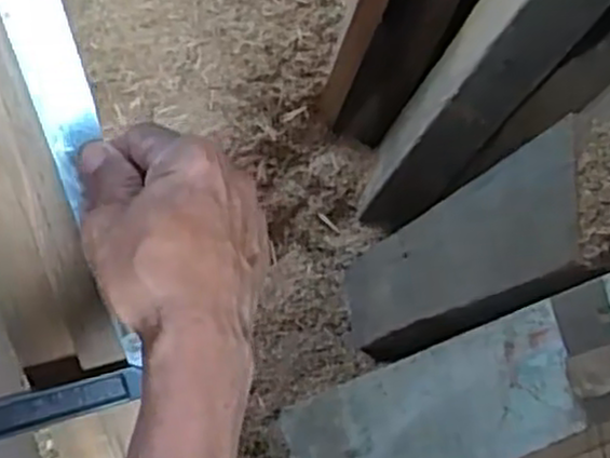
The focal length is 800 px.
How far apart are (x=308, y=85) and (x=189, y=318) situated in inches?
31.89

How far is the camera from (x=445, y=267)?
32.01 inches

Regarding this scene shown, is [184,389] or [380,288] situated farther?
[380,288]

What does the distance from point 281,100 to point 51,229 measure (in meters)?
0.74

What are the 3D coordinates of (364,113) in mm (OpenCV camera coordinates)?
(87, -169, 1167)

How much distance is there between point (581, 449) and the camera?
40.5 centimetres

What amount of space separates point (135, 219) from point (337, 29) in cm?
78.4

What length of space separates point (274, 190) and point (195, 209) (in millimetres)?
807

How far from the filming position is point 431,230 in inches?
33.76

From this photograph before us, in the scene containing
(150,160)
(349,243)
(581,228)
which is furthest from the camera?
(349,243)

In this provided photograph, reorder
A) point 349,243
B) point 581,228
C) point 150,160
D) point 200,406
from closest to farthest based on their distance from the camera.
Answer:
point 200,406, point 150,160, point 581,228, point 349,243

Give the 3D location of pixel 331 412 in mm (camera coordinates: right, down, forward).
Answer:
(31, 208, 906)

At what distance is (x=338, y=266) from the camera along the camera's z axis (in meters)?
1.11

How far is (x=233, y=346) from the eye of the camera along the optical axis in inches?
13.99

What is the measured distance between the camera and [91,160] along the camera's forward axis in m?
0.41

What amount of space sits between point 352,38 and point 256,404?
504mm

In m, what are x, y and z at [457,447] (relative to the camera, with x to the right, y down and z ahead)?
(0.140, 0.202, 0.728)

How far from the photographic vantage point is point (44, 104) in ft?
1.31

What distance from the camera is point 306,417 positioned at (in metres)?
0.98

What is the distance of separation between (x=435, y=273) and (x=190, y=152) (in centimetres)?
49.9

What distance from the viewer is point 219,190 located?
37.9 centimetres

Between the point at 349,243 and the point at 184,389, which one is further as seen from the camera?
the point at 349,243

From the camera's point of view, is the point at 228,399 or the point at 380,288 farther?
the point at 380,288
